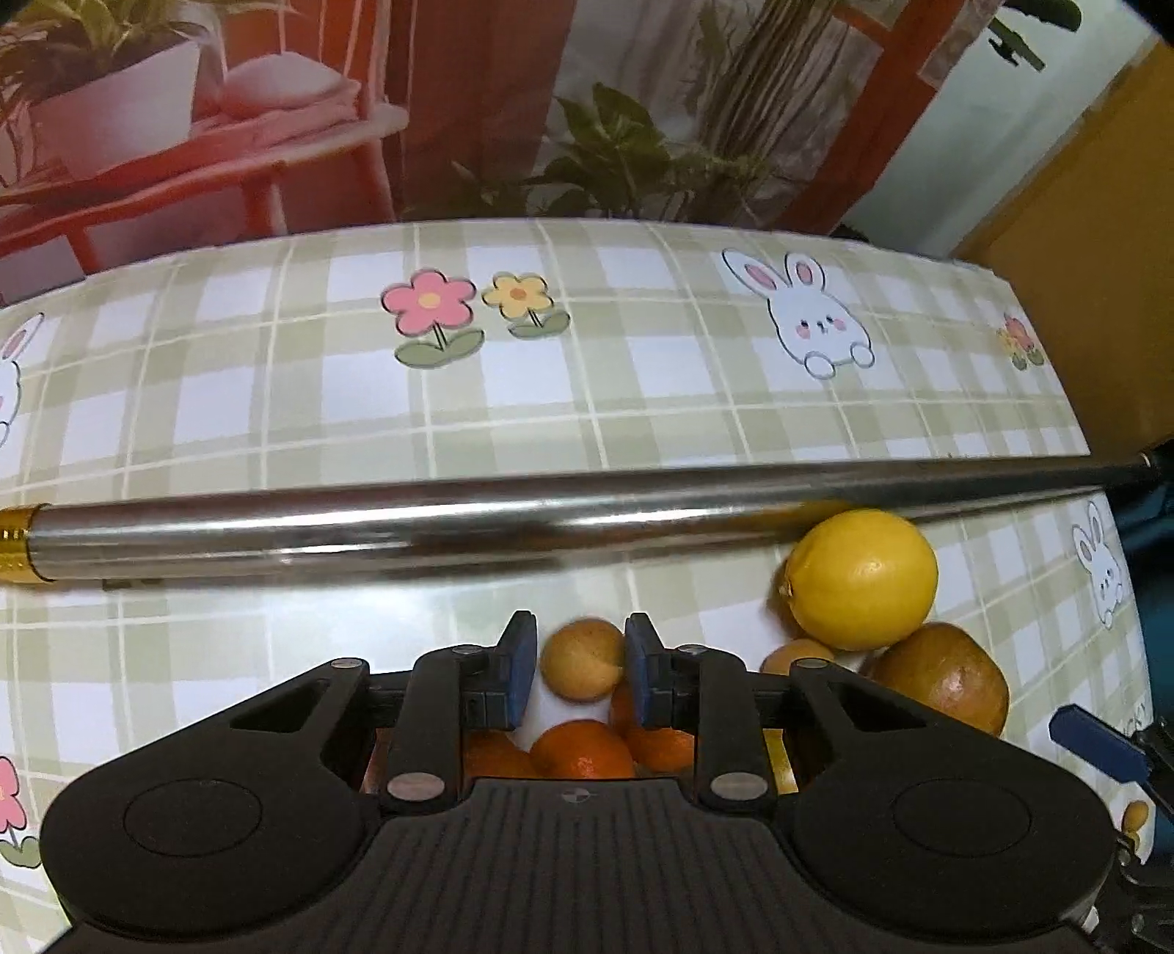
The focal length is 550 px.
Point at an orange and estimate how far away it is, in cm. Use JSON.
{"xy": [572, 750], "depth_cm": 14.5}
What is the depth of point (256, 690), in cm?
15.4
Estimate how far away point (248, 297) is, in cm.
20.5
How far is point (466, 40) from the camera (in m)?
0.276
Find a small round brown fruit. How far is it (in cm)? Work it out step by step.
Pixel: (580, 664)
Edge pixels: (581, 619), (581, 701)
Apparent span = 701 - 619 = 82 px
True span ~ 2.6 cm
Distance = focal length * true span / apparent span = 550 * 2.6 / 82 = 17.4 cm
